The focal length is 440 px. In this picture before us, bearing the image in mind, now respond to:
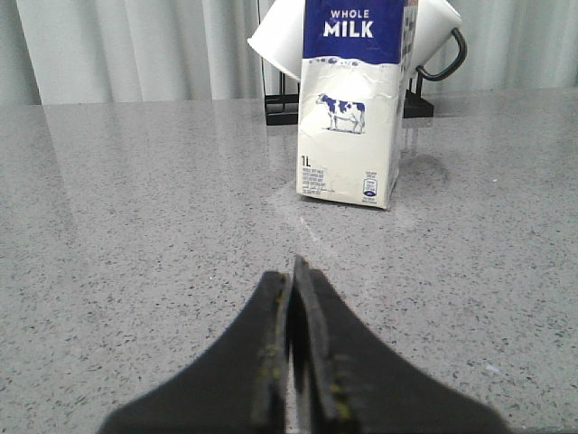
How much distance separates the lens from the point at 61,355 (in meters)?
0.216

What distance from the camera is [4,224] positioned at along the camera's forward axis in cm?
34.8

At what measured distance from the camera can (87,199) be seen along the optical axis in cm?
38.6

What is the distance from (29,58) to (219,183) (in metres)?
0.540

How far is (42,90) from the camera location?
0.746m

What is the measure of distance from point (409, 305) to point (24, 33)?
2.450ft

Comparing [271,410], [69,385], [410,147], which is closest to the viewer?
[271,410]

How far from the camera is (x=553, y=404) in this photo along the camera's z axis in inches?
7.11

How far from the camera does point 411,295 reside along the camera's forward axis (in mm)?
248

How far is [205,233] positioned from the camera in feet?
1.058

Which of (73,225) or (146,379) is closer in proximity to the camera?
(146,379)

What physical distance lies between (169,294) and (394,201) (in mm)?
193

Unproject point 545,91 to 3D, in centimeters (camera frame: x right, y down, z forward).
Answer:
(40.9, -16.8, 71.3)

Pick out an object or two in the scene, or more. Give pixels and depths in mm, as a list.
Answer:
- milk (352, 108): 318 mm

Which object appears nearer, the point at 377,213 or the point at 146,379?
the point at 146,379

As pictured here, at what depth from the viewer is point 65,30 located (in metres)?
0.705

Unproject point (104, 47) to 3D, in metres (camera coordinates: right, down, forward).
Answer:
(-0.303, -0.244, 0.728)

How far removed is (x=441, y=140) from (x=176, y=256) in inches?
13.28
